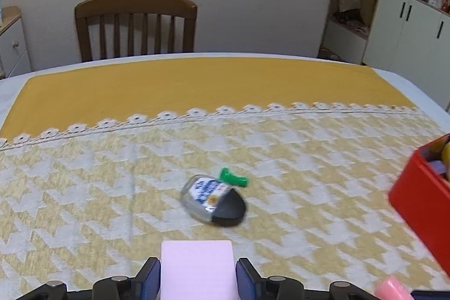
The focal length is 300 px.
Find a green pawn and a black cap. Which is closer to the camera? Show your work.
Green pawn: pixel (233, 177), depth ≈ 25.7 cm
Black cap: pixel (230, 209), depth ≈ 22.9 cm
Depths: 22.9 < 25.7
Closer to the camera: black cap
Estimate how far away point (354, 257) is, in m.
0.21
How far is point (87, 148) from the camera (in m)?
0.29
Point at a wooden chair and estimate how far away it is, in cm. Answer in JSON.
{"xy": [135, 4], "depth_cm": 83.8}
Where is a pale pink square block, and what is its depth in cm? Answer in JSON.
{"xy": [197, 270], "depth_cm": 15.3}
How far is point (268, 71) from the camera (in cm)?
43.6
